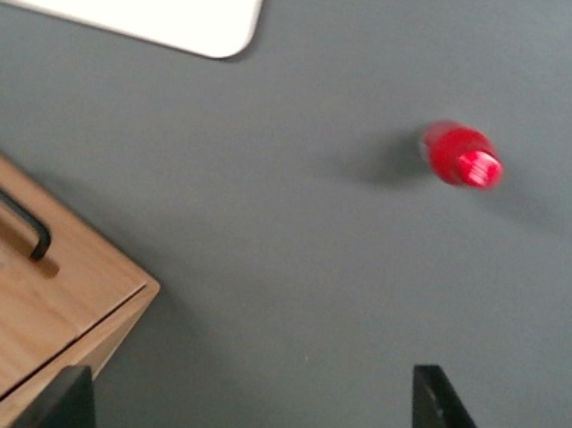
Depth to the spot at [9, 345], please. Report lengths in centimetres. Close to 41 centimetres.
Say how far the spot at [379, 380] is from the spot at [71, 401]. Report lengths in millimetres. Looks like 552 millimetres.
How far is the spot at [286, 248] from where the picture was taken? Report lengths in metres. I'd estimate 0.62 metres.
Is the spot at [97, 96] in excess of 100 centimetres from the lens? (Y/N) N
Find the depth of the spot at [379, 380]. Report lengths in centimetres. The spot at [379, 380] sits about 64 centimetres away.
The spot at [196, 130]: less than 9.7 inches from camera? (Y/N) N
